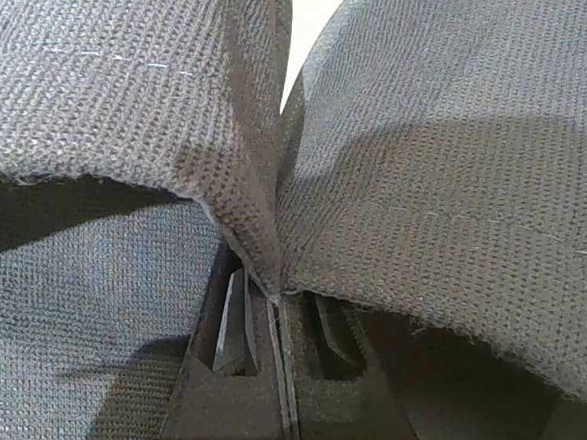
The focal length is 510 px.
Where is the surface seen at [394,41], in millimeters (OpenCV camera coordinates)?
(28, -50, 151)

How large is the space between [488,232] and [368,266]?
2.6 cm

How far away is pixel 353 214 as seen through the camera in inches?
4.67

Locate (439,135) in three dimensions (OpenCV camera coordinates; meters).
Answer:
(0.034, -0.020, 0.130)

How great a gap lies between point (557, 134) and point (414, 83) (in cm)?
3.6

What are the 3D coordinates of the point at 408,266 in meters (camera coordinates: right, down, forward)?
(0.023, 0.009, 0.108)

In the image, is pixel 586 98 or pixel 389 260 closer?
pixel 389 260

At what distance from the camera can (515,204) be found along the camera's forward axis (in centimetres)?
11.9

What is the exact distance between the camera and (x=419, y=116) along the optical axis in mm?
134

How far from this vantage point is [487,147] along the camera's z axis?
127mm

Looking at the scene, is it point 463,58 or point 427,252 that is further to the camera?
point 463,58

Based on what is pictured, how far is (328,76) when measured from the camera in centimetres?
15.4

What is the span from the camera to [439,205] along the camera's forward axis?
0.386 feet

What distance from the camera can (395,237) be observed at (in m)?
0.11

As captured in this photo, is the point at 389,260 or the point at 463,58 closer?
the point at 389,260

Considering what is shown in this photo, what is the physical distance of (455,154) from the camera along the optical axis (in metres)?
0.13

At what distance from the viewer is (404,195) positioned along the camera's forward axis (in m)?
0.12

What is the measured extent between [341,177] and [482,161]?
3.2 cm

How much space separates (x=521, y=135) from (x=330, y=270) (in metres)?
0.06

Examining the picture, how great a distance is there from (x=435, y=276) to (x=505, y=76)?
6.3cm

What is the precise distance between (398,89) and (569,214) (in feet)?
0.17
